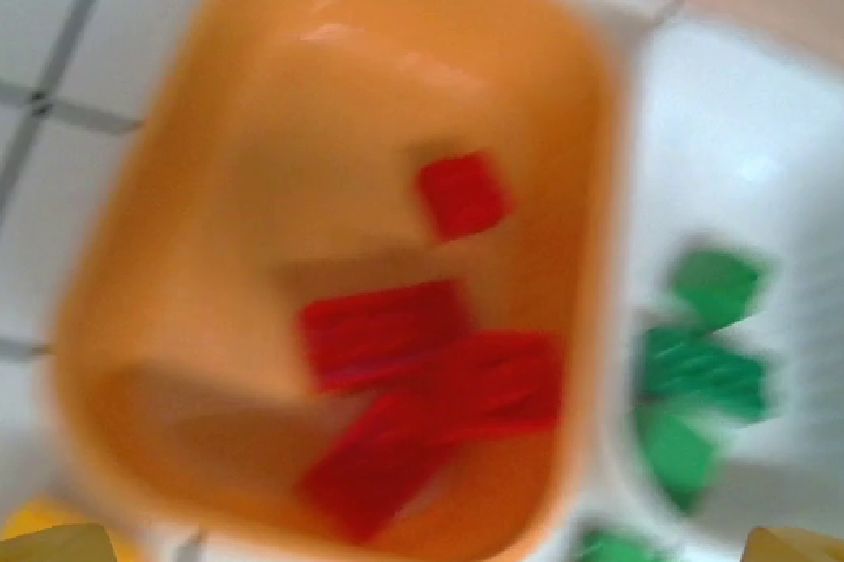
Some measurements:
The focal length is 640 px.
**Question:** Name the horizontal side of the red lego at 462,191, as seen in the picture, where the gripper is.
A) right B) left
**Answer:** B

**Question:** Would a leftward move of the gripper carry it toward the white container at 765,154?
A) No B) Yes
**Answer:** A

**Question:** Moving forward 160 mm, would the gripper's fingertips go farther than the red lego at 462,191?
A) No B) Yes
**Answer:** A

